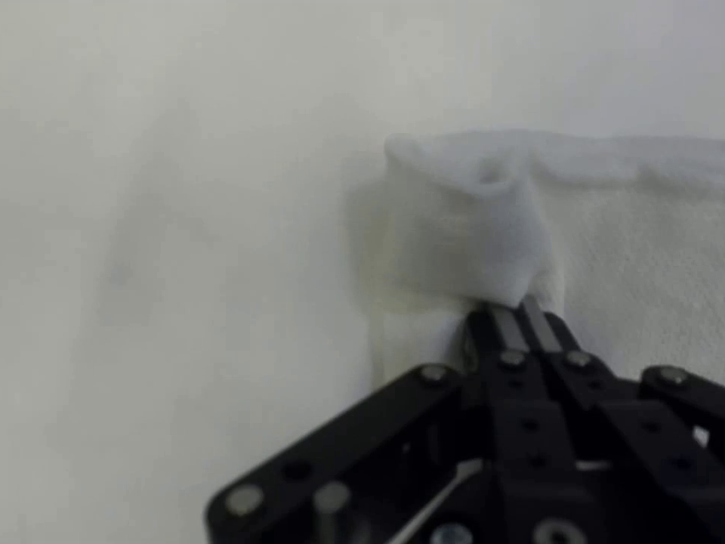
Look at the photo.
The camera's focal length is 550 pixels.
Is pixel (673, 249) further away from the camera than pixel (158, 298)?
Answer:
nope
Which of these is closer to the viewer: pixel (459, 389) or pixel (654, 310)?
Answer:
pixel (459, 389)
